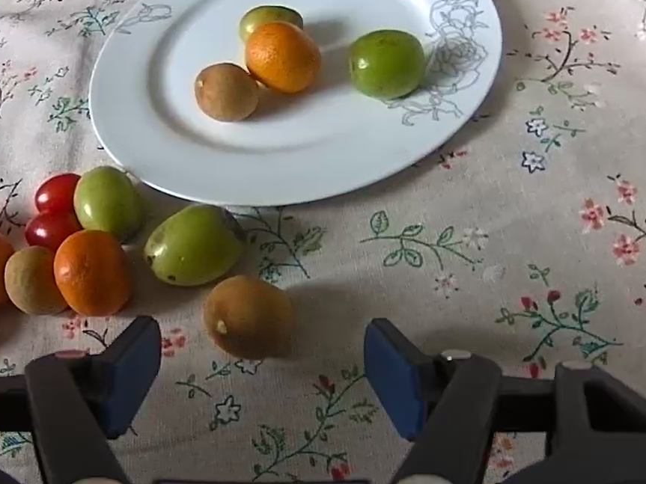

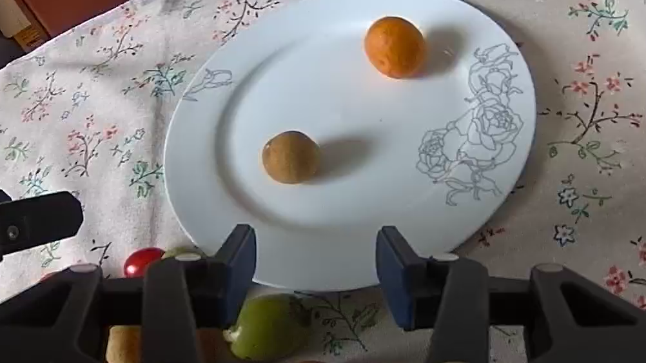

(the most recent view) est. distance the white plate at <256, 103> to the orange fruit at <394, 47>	3.5 inches
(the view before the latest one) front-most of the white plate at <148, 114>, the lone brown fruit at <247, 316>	the lone brown fruit
